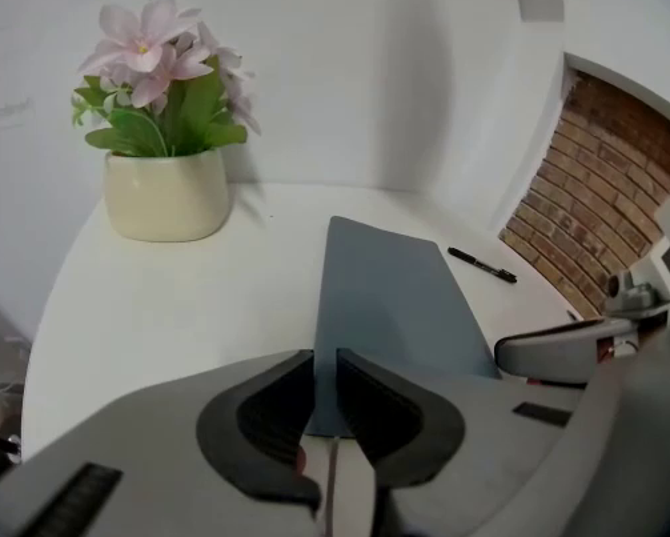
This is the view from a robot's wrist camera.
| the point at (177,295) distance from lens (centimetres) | 13 |
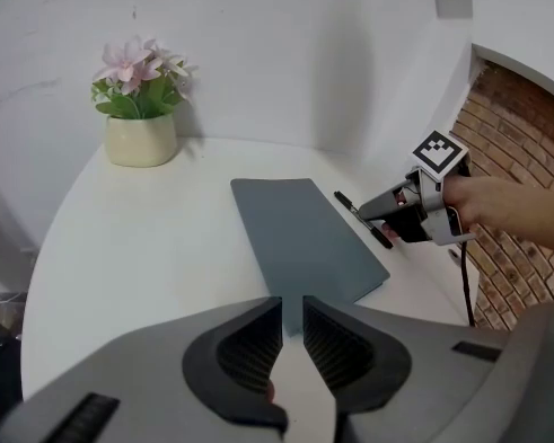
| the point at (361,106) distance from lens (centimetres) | 47 |
